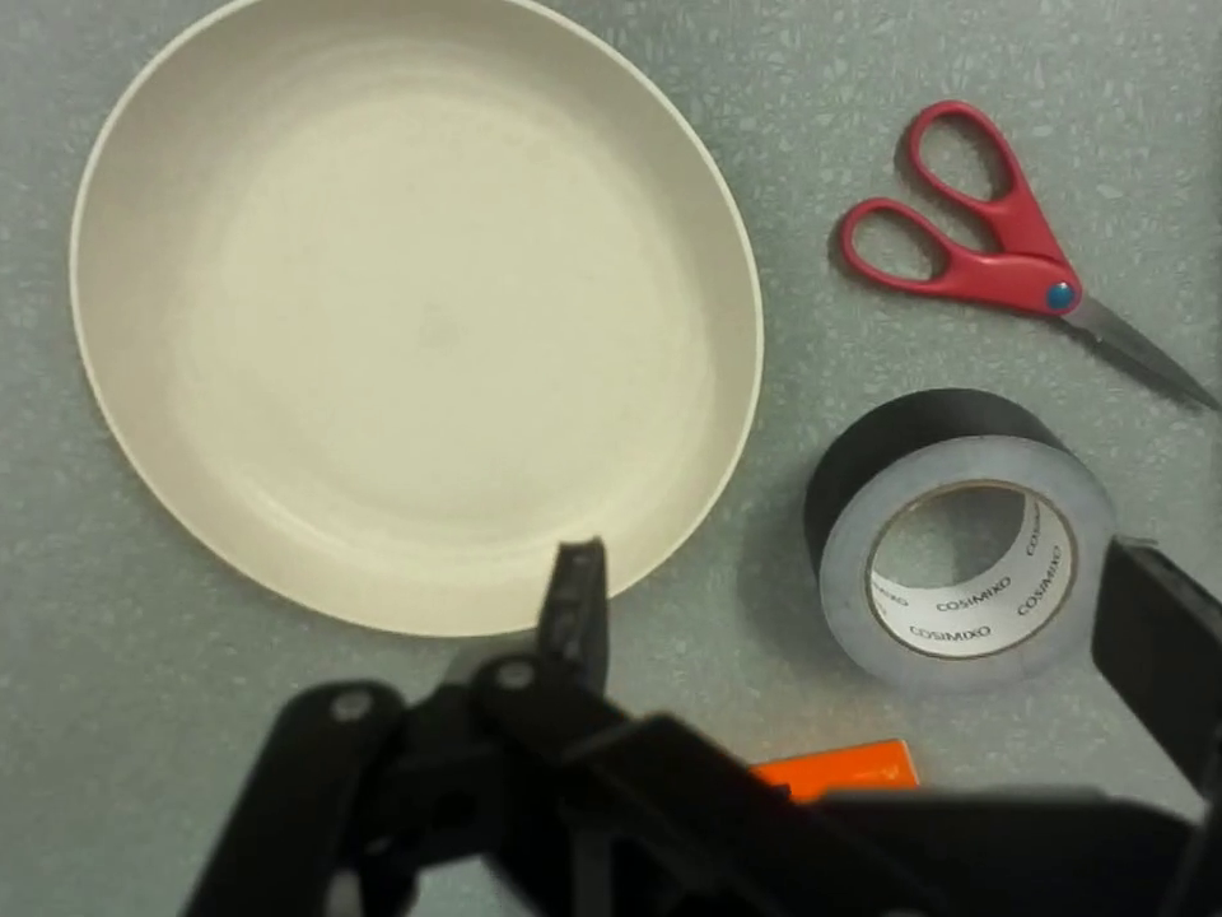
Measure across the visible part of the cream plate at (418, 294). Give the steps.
Real size ≈ 25.5 cm
Edges: (75, 317), (760, 317)
Size in pixels = 760 − 75 = 685 px
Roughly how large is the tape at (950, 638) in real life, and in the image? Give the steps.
Real size ≈ 11.2 cm
Edges: (816, 571), (1110, 503)
Size in pixels = √((1110 − 816)² + (571 − 503)²) = 302 px
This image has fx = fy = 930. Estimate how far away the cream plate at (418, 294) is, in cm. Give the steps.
Depth = focal length × real size ÷ size in pixels = 930 × 25.5 ÷ 685 = 34.6 cm
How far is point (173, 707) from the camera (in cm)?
46.0
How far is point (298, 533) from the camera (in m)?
0.403
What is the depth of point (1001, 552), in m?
0.419
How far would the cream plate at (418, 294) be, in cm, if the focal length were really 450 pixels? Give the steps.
Depth = focal length × real size ÷ size in pixels = 450 × 25.5 ÷ 685 = 16.8 cm
